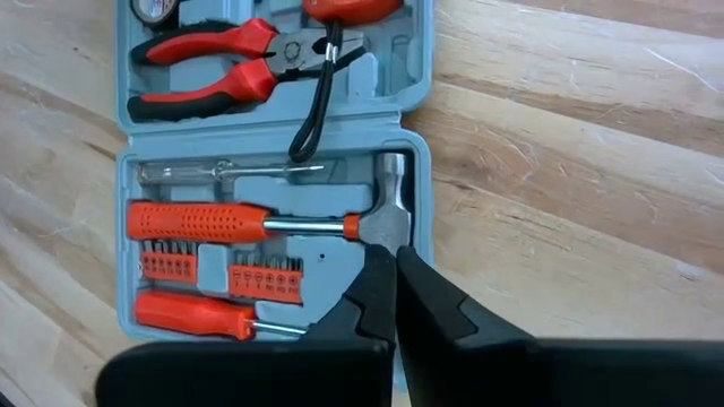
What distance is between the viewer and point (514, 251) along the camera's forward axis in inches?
6.81

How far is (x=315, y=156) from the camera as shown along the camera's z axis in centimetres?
18.2

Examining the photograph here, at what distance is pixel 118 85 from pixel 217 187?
104 mm

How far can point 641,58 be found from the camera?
15.3 cm

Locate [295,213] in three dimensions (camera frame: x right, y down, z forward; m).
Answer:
(-0.033, 0.004, 0.185)

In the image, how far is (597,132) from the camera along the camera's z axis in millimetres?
160

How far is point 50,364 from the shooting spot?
0.305 meters

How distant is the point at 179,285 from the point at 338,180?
12.1 cm

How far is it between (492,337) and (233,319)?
16.7 centimetres

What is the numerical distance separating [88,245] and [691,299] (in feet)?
1.227

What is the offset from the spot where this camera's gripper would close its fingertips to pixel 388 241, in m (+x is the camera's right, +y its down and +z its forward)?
(0.001, -0.002, 0.054)

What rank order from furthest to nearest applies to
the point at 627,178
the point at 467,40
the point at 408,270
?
the point at 467,40 > the point at 627,178 > the point at 408,270

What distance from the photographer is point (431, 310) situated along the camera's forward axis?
6.8 cm

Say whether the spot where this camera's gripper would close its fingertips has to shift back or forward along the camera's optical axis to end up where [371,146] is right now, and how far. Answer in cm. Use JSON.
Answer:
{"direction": "forward", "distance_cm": 5.8}

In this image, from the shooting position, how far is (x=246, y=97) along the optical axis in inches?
7.68

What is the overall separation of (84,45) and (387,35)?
9.97 inches

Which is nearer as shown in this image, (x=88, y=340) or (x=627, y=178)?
(x=627, y=178)

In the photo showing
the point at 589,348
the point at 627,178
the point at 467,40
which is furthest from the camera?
the point at 467,40

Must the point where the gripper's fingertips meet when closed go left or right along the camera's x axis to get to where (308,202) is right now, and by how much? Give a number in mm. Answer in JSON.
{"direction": "left", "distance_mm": 37}

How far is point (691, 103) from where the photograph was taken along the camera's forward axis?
14.8 centimetres

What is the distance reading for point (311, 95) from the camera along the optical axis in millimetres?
180

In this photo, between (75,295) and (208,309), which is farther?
(75,295)

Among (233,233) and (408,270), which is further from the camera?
(233,233)

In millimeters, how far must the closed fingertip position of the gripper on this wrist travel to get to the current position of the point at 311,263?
79

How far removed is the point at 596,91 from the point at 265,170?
6.31 inches

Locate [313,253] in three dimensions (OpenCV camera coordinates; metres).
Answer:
(-0.023, 0.024, 0.179)

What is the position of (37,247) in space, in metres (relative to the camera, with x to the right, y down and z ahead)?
(-0.274, 0.036, 0.308)
